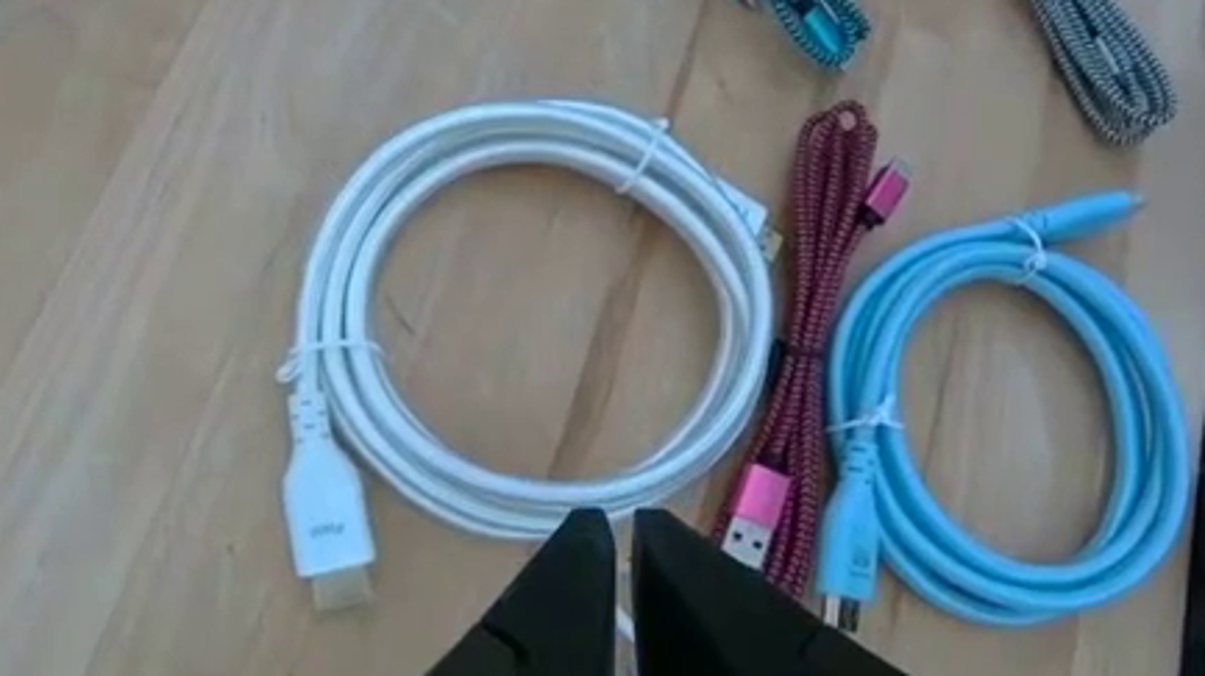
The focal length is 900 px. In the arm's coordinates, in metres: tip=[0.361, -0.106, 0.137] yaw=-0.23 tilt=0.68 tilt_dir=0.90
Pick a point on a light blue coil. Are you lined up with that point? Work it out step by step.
Light blue coil: pixel (1017, 415)
Where the gripper would land if lowered straight down: (401, 582)
Gap right in the image ≈ 0.207 m
Gap up in the image ≈ 0.058 m
Image right, in the arm's axes = (cos(yaw), sin(yaw)) = (cos(-0.23), sin(-0.23)) = (0.974, -0.228)
Image up, in the arm's axes = (-sin(yaw), cos(yaw)) = (0.228, 0.974)
Move = gap right × image right + gap up × image up = 0.207 × (0.974, -0.228) + 0.058 × (0.228, 0.974) = (0.215, 0.009) m
New position = tip + move = (0.361, -0.106) + (0.215, 0.009) = (0.576, -0.097) m
Distance to move = √(0.215² + 0.009²) = 0.215 m
Lined up (within 0.02 m)? 0.215 ≥ 0.02, so no
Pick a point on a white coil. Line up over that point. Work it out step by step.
White coil: pixel (513, 315)
Where the gripper would land if lowered straight down: (401, 582)
Gap right in the image ≈ 0.029 m
Gap up in the image ≈ 0.077 m
Image right, in the arm's axes = (cos(yaw), sin(yaw)) = (cos(-0.23), sin(-0.23)) = (0.974, -0.228)
Image up, in the arm's axes = (-sin(yaw), cos(yaw)) = (0.228, 0.974)
Move = gap right × image right + gap up × image up = 0.029 × (0.974, -0.228) + 0.077 × (0.228, 0.974) = (0.046, 0.068) m
New position = tip + move = (0.361, -0.106) + (0.046, 0.068) = (0.407, -0.038) m
Distance to move = √(0.046² + 0.068²) = 0.082 m
Lined up before the move (within 0.02 m)? 0.082 ≥ 0.02, so no
